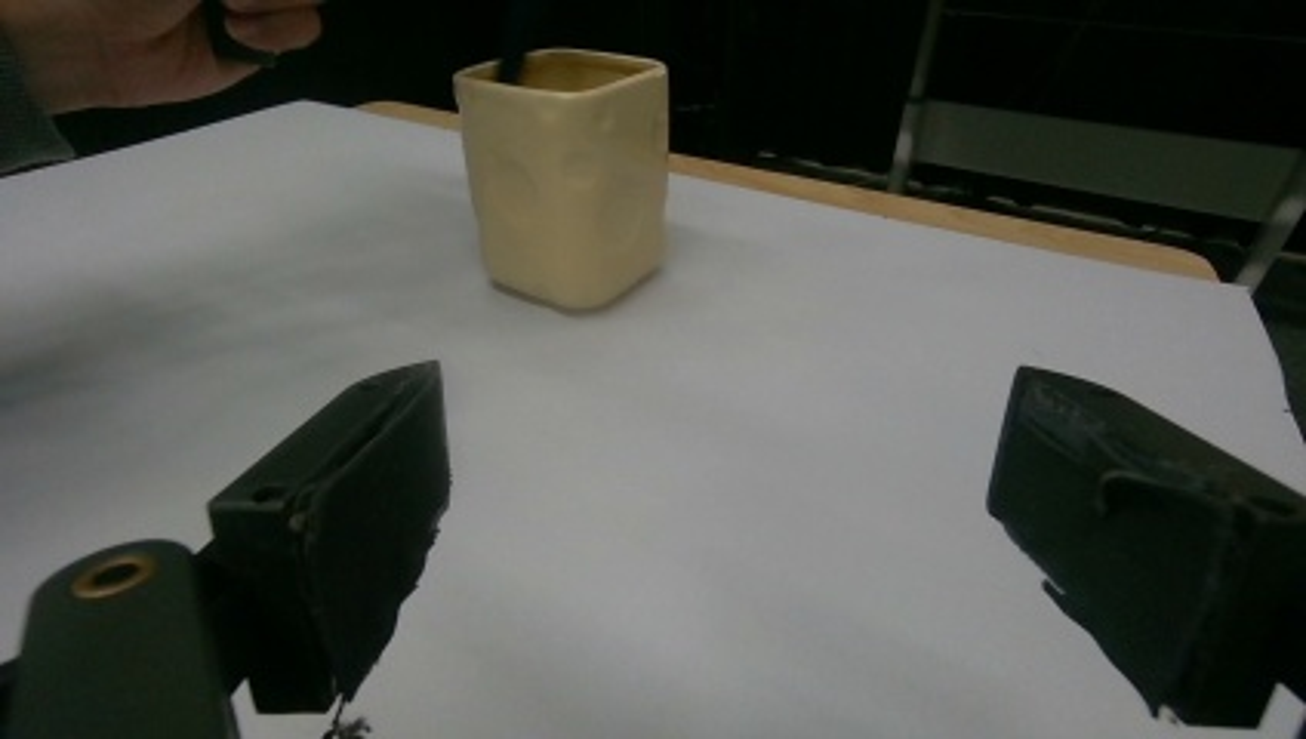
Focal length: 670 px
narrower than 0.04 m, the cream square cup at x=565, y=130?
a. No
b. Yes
a.
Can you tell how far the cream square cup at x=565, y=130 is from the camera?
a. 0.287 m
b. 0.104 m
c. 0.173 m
a.
